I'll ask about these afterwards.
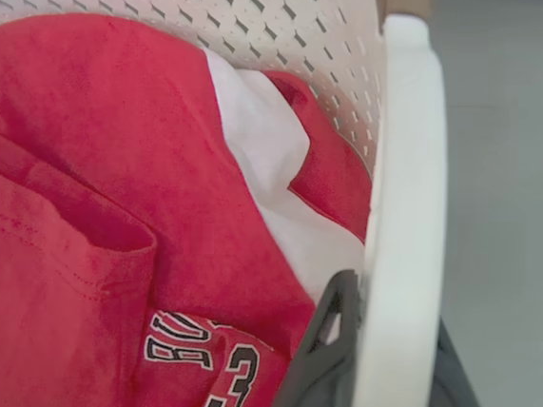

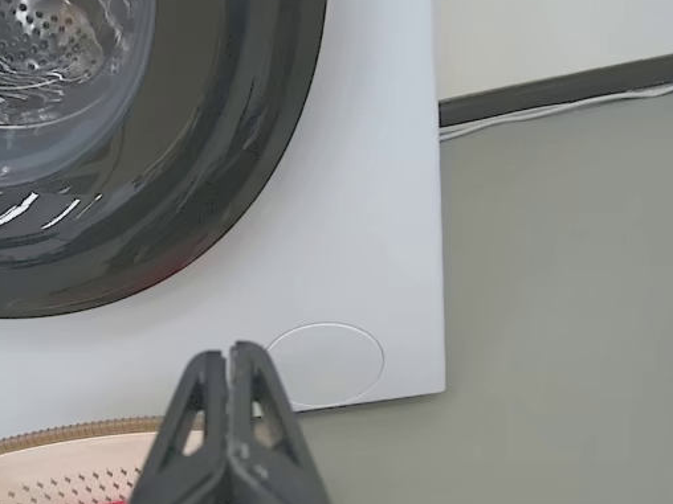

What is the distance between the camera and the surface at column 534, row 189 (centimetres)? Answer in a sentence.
From where the picture was taken, the surface at column 534, row 189 is about 100.2 cm away.
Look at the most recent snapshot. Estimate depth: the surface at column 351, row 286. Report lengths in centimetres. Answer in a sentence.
From the lens, the surface at column 351, row 286 is about 58.4 cm away.
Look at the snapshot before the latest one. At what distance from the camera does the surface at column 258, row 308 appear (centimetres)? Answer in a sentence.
From where the picture was taken, the surface at column 258, row 308 is about 15.2 cm away.
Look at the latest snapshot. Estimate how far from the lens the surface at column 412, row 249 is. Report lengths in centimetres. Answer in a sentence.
The z-distance from the camera to the surface at column 412, row 249 is 56.8 cm.
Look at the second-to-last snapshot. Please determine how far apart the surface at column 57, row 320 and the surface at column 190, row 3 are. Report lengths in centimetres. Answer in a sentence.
The surface at column 57, row 320 and the surface at column 190, row 3 sit about 12.2 cm from each other.
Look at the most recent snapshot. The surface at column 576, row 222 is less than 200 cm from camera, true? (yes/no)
Yes
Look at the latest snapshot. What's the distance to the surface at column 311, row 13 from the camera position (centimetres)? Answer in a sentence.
The camera depth at the surface at column 311, row 13 is 40.0 cm.
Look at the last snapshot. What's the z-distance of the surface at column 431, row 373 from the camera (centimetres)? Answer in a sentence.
The estimated depth of the surface at column 431, row 373 from the camera is 67.0 cm.
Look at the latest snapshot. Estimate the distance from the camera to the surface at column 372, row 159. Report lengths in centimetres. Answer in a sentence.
The surface at column 372, row 159 lies at roughly 50.8 cm from the camera.
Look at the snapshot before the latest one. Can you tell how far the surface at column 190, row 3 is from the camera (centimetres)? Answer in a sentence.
The surface at column 190, row 3 lies at roughly 19.1 cm from the camera.
